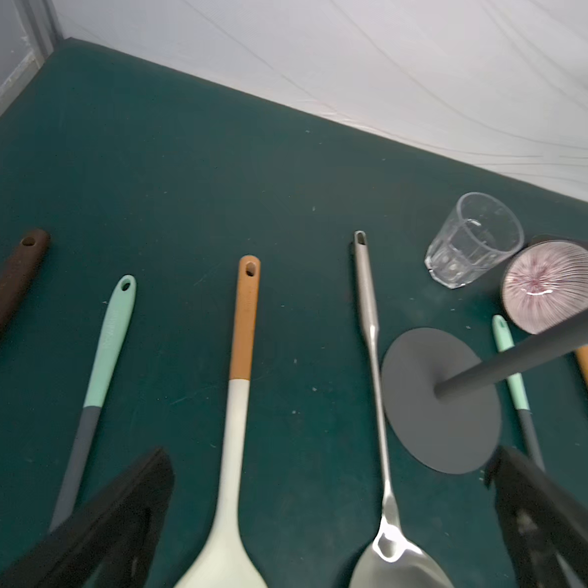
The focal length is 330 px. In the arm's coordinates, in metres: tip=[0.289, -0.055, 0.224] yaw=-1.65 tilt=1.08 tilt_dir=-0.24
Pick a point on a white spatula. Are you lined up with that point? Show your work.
White spatula: pixel (222, 568)
Where the gripper would land, going straight down: (257, 500)
Gap right in the image ≈ -0.020 m
Gap up in the image ≈ -0.038 m
Image right, in the arm's axes = (cos(yaw), sin(yaw)) = (cos(-1.65), sin(-1.65)) = (-0.079, -0.997)
Image up, in the arm's axes = (-sin(yaw), cos(yaw)) = (0.997, -0.079)
Move = gap right · image right + gap up · image up = -0.020 · (-0.079, -0.997) + (-0.038) · (0.997, -0.079) = (-0.036, 0.023) m
New position = tip + move = (0.289, -0.055) + (-0.036, 0.023) = (0.253, -0.032) m
Distance to move = √((-0.036)² + 0.023²) = 0.043 m
Lined up (within 0.02 m)? 0.043 ≥ 0.02, so no
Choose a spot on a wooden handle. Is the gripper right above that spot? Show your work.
Wooden handle: pixel (249, 268)
Where the gripper would land, going straight down: (257, 500)
Gap right in the image ≈ -0.033 m
Gap up in the image ≈ 0.195 m
Image right, in the arm's axes = (cos(yaw), sin(yaw)) = (cos(-1.65), sin(-1.65)) = (-0.079, -0.997)
Image up, in the arm's axes = (-sin(yaw), cos(yaw)) = (0.997, -0.079)
Move = gap right · image right + gap up · image up = -0.033 · (-0.079, -0.997) + 0.195 · (0.997, -0.079) = (0.197, 0.017) m
New position = tip + move = (0.289, -0.055) + (0.197, 0.017) = (0.486, -0.038) m
Distance to move = √(0.197² + 0.017²) = 0.198 m
Lined up (within 0.02 m)? 0.198 ≥ 0.02, so no
